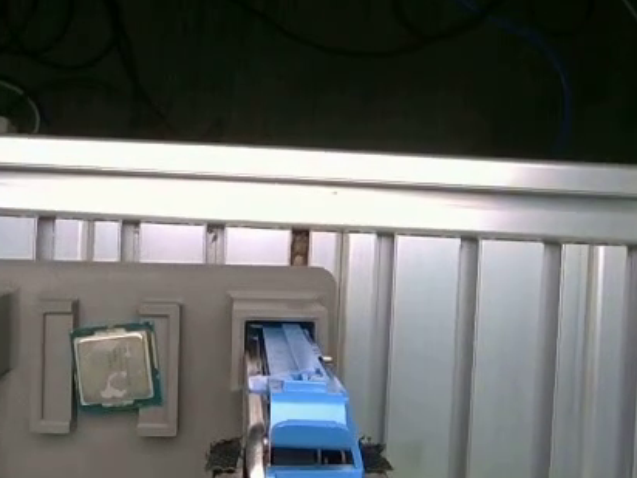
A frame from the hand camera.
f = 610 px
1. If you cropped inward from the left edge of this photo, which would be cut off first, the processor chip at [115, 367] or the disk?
the processor chip
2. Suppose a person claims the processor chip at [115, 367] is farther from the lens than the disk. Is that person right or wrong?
right
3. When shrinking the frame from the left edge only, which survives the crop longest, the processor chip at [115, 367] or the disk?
the disk
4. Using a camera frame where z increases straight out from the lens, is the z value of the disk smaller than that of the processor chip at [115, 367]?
yes
